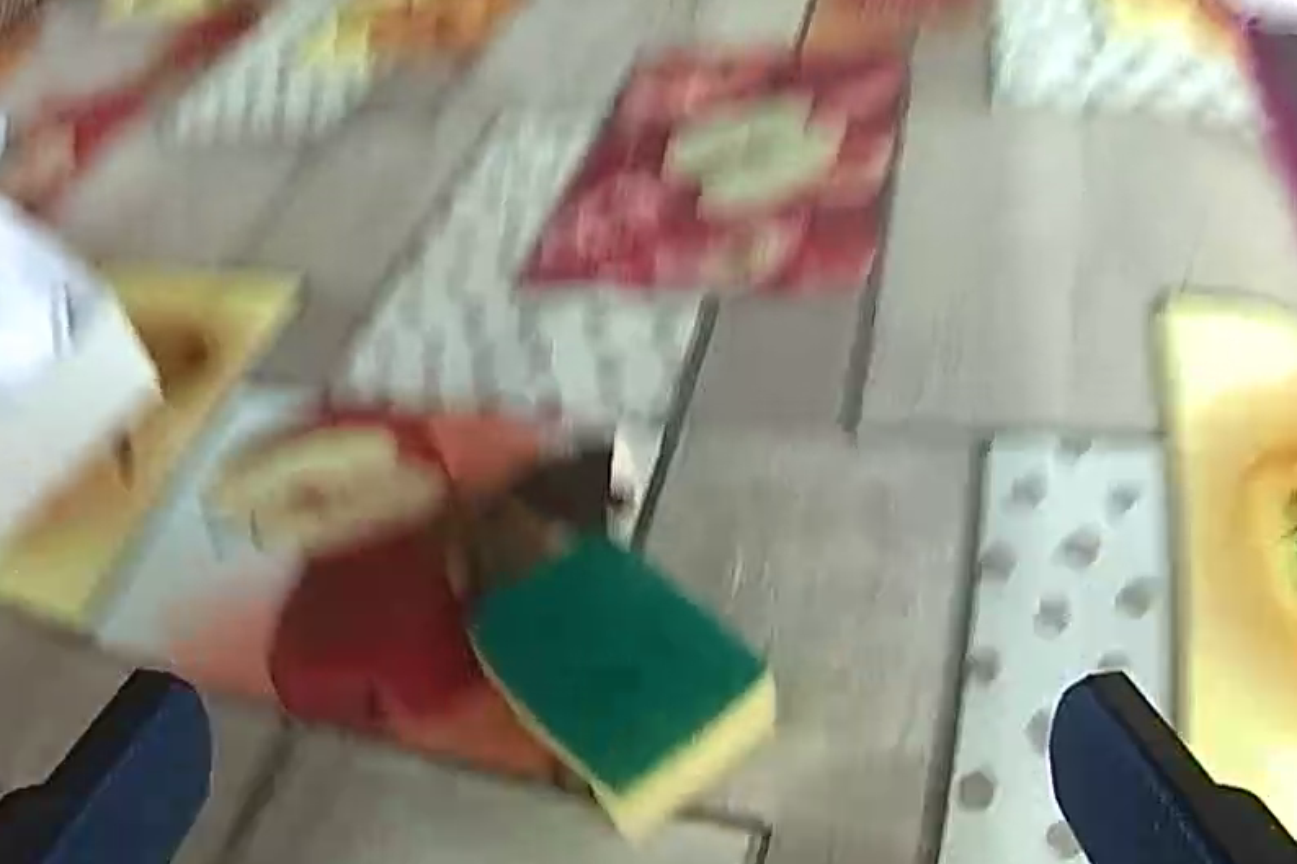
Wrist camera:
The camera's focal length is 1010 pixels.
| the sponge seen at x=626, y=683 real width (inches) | 1.7 |
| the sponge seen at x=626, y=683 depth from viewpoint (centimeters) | 19.8 |
